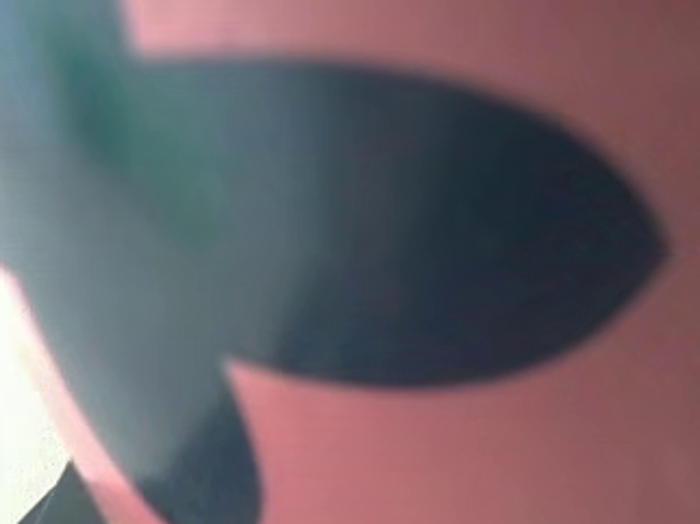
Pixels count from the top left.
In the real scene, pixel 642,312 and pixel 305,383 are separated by 1.8 centimeters, point to point.
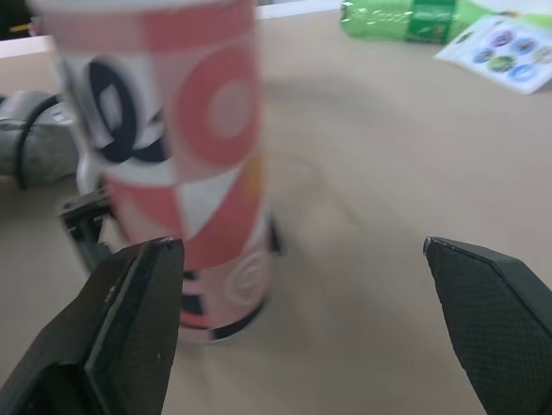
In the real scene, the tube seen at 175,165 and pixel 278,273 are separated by 10.1 centimeters, point to point.
